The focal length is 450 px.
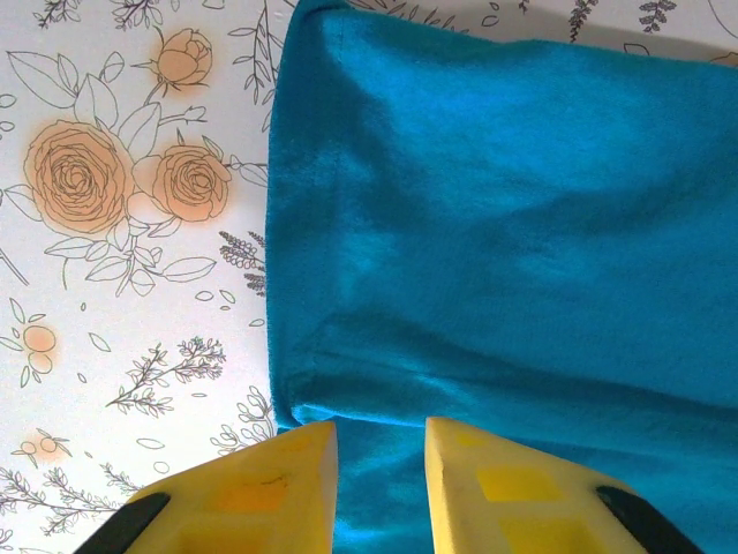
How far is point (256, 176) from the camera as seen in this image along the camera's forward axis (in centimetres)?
15.3

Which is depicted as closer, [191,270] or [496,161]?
[496,161]

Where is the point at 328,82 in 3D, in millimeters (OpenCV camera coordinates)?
(-14, -61, 139)

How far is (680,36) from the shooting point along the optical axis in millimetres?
135

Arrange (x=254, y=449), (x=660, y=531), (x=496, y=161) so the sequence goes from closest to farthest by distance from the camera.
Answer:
(x=660, y=531) → (x=254, y=449) → (x=496, y=161)

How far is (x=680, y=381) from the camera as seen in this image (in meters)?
0.152

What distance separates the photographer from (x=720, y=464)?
0.500 feet

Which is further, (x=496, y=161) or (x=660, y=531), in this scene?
(x=496, y=161)

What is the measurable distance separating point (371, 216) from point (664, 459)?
131mm

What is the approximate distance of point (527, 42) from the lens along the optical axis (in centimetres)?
13.0

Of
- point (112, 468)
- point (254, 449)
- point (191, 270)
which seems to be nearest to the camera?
point (254, 449)

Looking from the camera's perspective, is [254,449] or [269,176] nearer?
[254,449]

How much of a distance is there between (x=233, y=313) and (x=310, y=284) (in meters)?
0.034

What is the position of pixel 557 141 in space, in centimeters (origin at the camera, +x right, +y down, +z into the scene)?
(5.6, -4.1, 13.5)

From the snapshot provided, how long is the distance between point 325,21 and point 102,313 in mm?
131

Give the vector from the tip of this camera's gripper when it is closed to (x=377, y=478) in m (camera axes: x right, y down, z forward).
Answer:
(0.000, 0.039, 0.071)

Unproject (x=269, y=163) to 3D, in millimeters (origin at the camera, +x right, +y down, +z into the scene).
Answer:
(-33, -37, 144)

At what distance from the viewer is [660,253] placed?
142 mm

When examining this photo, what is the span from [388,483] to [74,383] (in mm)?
129

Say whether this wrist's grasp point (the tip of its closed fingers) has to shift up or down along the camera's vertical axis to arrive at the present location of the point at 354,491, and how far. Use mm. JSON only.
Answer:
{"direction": "down", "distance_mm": 44}

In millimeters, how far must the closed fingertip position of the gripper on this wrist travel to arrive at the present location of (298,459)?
25

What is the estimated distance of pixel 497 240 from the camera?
0.479 ft

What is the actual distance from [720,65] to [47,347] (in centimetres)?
24.8

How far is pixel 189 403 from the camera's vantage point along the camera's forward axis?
0.572 feet

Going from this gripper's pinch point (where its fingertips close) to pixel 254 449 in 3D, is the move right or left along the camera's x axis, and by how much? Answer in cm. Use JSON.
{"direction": "left", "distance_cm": 2.2}

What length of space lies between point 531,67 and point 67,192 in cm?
16.0

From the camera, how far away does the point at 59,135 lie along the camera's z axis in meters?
0.154
